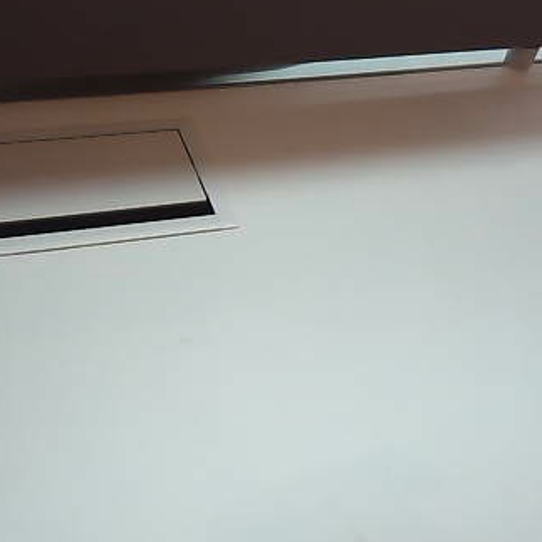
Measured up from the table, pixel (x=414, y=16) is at 6.2 cm.
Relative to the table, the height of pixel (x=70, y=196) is 0.0 cm.
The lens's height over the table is 32.5 cm.
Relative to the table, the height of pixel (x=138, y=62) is 3.5 cm.
